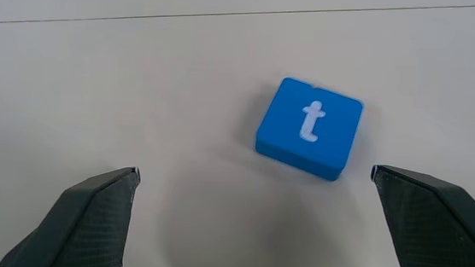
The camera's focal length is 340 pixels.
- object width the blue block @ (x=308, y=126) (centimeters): 3.4
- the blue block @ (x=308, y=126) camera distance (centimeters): 12.9
